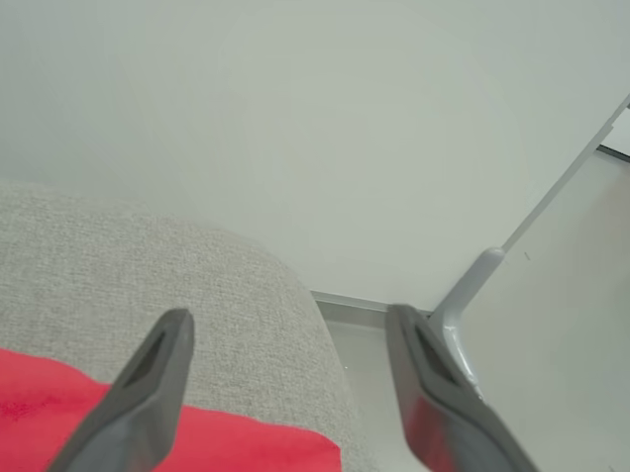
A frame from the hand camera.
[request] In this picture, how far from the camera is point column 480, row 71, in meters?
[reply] Depth: 0.638 m.
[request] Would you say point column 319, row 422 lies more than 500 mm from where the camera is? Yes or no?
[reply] no
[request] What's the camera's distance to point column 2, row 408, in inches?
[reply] Roughly 5.5 in from the viewpoint.
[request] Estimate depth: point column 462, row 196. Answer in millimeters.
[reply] Somewhere near 765 mm.
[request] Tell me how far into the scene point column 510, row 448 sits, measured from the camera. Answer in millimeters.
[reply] 72 mm, roughly.
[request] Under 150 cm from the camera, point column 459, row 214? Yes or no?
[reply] yes
